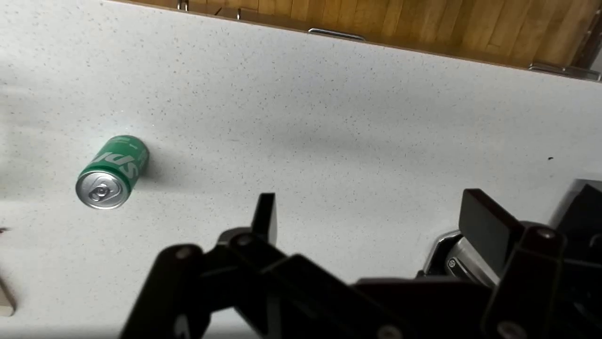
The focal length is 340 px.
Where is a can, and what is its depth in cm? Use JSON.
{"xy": [107, 178], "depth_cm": 38.9}
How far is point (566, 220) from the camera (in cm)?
67.8
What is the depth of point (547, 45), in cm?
135.4
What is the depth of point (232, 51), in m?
0.445
